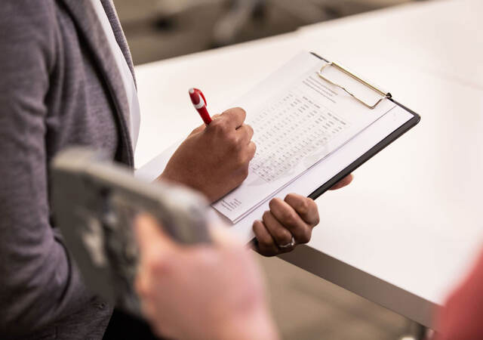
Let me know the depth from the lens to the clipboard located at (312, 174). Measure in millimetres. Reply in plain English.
The clipboard located at (312, 174) appears at a camera distance of 991 millimetres.
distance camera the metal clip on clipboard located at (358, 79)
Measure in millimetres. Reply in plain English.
From the lens, the metal clip on clipboard located at (358, 79) is about 1070 millimetres away.
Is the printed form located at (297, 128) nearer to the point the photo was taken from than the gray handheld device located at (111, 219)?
no
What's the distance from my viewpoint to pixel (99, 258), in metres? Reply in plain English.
From where the picture was taken, pixel (99, 258) is about 0.717 metres away.
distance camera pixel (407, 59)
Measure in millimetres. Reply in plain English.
Looking through the camera, pixel (407, 59) is about 1327 millimetres away.
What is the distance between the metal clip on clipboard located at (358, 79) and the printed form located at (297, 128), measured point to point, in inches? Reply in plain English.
The distance from the metal clip on clipboard located at (358, 79) to the printed form located at (297, 128) is 3.9 inches.
